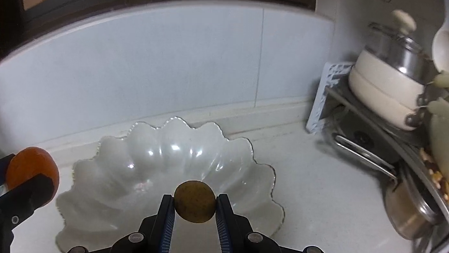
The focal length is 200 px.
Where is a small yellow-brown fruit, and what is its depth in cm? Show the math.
Location: (194, 199)
Edges: (194, 180), (194, 222)
Apparent span = 222 - 180 = 42 px
Real span ≈ 2.4 cm
Depth = focal length * real span / apparent span = 200 * 2.4 / 42 = 11.4 cm
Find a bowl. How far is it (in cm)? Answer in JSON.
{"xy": [119, 187], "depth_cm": 29.0}
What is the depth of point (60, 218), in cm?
25.9
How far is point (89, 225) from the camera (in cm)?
22.7
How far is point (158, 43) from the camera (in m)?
0.261
